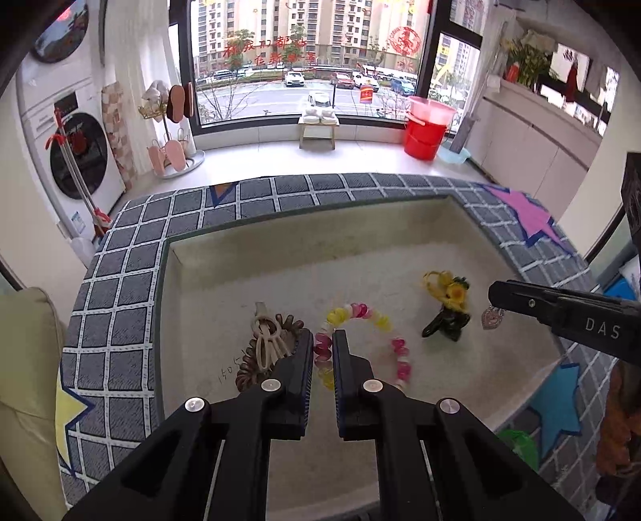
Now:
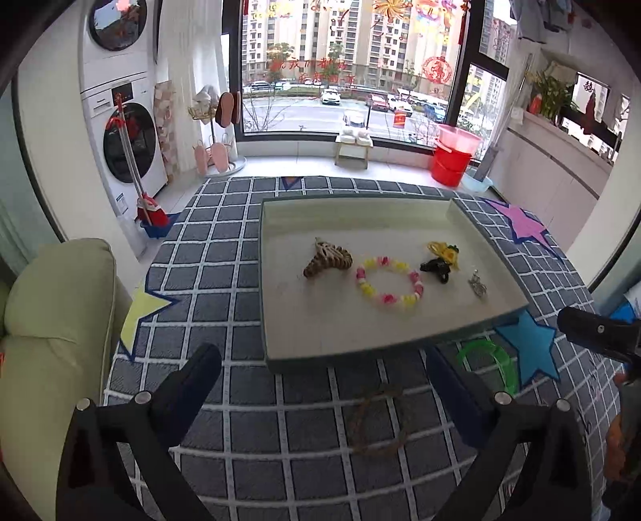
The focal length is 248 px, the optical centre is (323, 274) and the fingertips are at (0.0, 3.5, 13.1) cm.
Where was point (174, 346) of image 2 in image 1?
[103, 468]
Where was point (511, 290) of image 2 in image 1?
[541, 341]
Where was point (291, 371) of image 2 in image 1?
out of view
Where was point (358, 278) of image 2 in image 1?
[319, 356]
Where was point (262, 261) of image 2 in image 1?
[161, 353]
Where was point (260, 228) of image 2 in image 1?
[160, 292]
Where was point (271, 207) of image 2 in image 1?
[183, 246]
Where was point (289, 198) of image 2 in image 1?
[210, 230]
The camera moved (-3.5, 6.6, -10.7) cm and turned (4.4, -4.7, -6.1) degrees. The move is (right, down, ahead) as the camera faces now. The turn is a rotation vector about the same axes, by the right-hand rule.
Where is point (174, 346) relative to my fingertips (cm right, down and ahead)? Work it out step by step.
Same point in image 1: (103, 468)
Lens distortion: too large to triangulate
Depth by eye ≈ 18.9 cm
Right of the camera ≈ -13.6 cm
Down from the camera ≈ 6.6 cm
From the fingertips = (right, down, depth) - fingertips = (-13.6, 6.6, 18.9) - (0.0, 3.5, 13.1) = (-13.6, 3.1, 5.8) cm
Between the fingers? no
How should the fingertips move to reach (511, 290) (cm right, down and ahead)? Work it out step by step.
Same point in image 1: (541, 341)
Lens distortion: too large to triangulate
Depth by eye ≈ 24.1 cm
Right of the camera ≈ 23.3 cm
Down from the camera ≈ 2.1 cm
From the fingertips = (right, down, depth) - fingertips = (23.3, 2.1, 24.1) - (0.0, 3.5, 13.1) = (23.3, -1.4, 11.0) cm
Between the fingers? no
